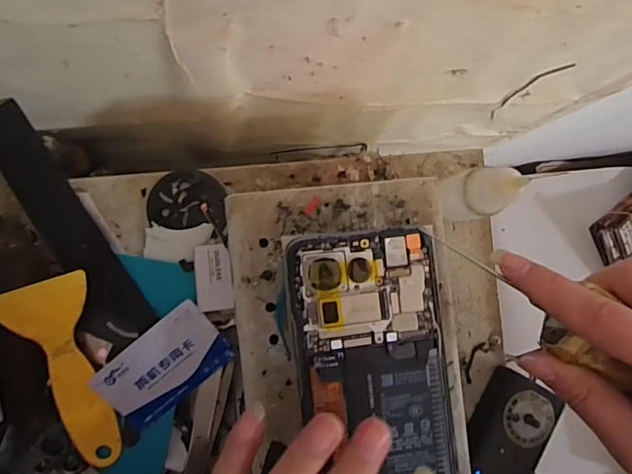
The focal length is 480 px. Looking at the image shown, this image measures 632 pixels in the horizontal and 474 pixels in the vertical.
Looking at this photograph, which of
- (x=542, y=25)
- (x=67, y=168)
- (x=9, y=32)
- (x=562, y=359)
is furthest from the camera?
(x=67, y=168)

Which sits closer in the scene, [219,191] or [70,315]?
[70,315]

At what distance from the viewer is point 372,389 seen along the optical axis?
0.23 m

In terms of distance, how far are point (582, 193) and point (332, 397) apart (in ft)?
2.59

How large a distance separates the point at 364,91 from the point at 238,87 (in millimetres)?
109

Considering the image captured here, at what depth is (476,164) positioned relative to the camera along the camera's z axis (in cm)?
38.5

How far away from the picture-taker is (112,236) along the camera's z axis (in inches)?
13.86

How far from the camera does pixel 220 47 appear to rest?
0.30 meters

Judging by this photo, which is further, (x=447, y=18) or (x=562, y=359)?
(x=447, y=18)

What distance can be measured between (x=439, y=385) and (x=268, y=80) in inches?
9.81

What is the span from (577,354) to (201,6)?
0.26 meters

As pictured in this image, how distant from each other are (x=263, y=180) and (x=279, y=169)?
0.049ft

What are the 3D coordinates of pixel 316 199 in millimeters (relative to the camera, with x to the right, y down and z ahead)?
(0, -23, 294)

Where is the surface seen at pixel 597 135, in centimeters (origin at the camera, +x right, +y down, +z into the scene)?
(48.7, -17.6, 81.0)

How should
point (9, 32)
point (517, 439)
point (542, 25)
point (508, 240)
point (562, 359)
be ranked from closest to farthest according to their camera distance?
point (562, 359) → point (9, 32) → point (542, 25) → point (517, 439) → point (508, 240)

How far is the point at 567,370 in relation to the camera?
0.746ft

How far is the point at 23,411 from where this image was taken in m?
0.33

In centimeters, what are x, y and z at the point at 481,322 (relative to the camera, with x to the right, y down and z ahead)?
(13.5, 7.0, 38.3)

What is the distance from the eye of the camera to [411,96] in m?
0.42

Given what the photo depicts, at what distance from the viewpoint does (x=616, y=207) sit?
807mm

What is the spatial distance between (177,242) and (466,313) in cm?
23.2

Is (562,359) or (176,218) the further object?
(176,218)

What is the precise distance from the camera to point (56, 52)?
0.961 ft
